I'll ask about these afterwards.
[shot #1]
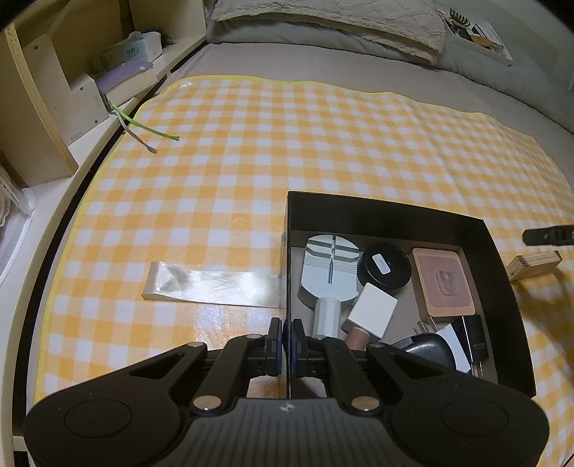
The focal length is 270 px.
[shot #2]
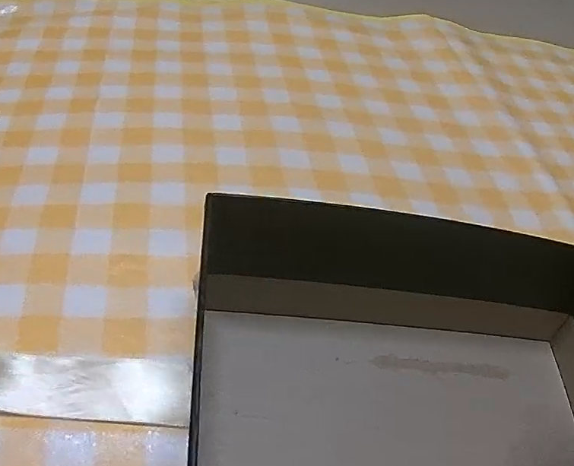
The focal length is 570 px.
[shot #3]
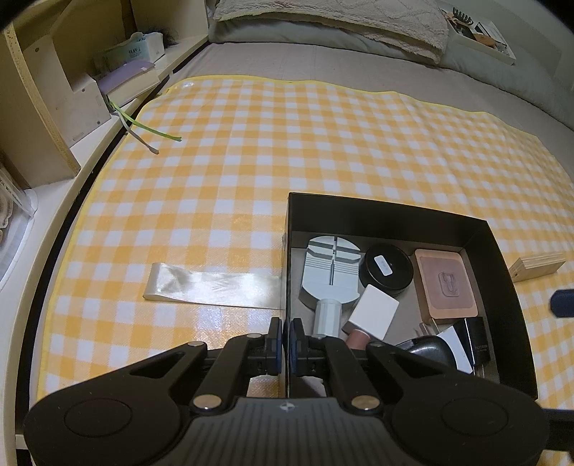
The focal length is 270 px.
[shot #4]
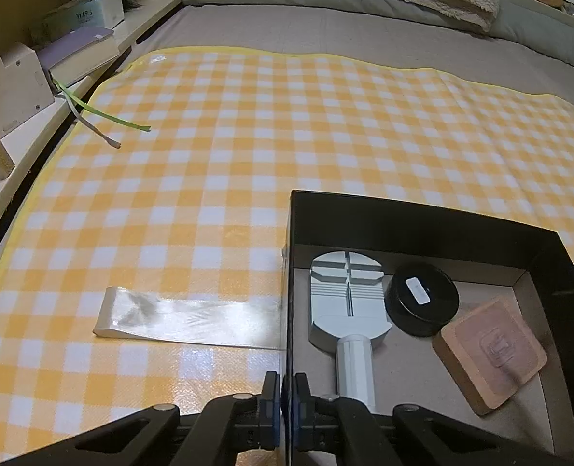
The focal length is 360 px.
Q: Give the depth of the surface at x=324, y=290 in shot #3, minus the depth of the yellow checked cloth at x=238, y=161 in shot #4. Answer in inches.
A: -4.7 inches.
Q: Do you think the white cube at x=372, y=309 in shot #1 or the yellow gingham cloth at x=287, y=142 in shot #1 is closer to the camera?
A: The white cube.
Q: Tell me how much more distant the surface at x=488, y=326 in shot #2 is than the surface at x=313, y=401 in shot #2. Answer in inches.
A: 1.7 inches.
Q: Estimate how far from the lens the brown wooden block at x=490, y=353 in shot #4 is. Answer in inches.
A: 8.0 inches.
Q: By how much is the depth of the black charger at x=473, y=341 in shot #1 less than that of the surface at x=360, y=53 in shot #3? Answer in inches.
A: 16.5 inches.
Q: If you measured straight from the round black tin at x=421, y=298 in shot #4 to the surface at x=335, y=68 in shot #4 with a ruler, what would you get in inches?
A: 15.1 inches.
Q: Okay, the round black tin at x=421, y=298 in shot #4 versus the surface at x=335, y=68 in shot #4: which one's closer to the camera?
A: The round black tin at x=421, y=298 in shot #4.
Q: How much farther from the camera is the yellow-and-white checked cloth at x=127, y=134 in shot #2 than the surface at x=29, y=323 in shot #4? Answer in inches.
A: 6.2 inches.
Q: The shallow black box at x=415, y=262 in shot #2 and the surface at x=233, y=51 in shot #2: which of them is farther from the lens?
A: The surface at x=233, y=51 in shot #2.
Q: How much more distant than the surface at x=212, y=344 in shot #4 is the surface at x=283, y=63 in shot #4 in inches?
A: 10.8 inches.
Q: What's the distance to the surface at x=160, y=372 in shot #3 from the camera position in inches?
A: 3.0 inches.
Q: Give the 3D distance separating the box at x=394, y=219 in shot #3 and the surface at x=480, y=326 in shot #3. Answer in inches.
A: 5.2 inches.
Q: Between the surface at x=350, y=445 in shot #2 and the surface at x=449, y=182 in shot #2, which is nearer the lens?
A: The surface at x=350, y=445 in shot #2.
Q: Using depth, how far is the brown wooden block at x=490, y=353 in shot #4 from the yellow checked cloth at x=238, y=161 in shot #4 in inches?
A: 10.3 inches.
